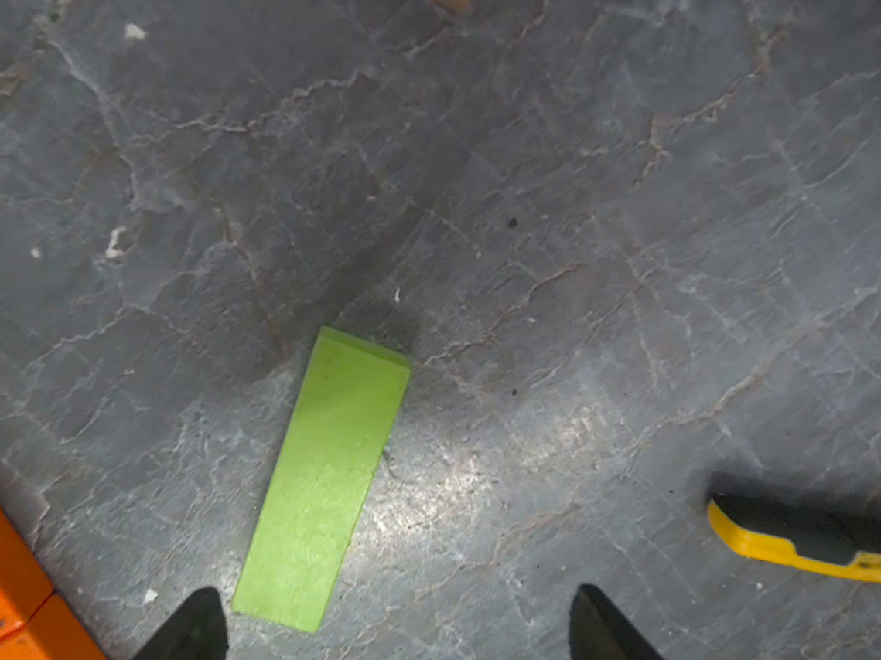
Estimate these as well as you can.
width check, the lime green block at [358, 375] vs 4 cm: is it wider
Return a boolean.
False
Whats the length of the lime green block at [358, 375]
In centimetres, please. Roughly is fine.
Approximately 8 cm.
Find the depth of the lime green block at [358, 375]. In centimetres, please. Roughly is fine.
Approximately 13 cm.
